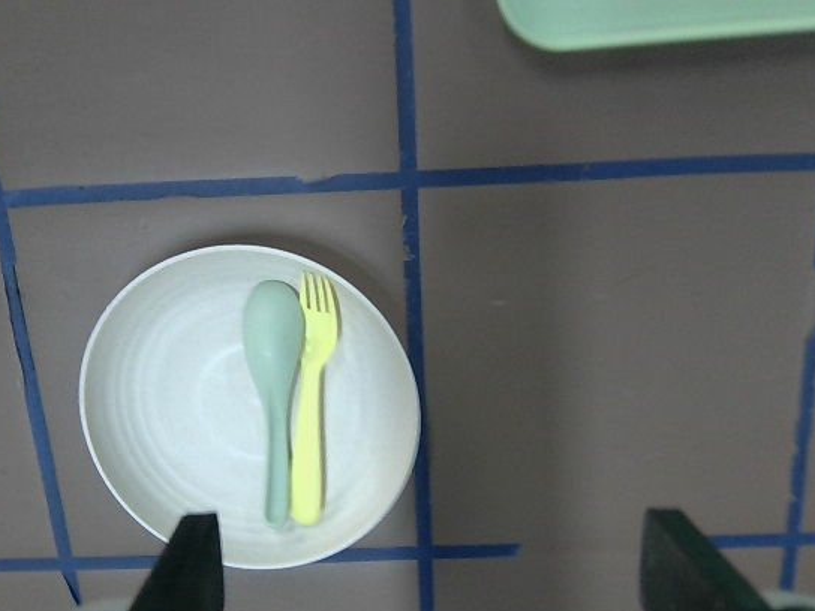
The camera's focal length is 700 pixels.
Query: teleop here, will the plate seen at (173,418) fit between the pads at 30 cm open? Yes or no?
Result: yes
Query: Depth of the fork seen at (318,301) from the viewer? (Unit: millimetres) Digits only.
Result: 410
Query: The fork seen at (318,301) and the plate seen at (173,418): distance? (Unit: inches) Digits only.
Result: 4.8
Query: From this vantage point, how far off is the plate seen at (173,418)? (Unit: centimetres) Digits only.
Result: 44.0
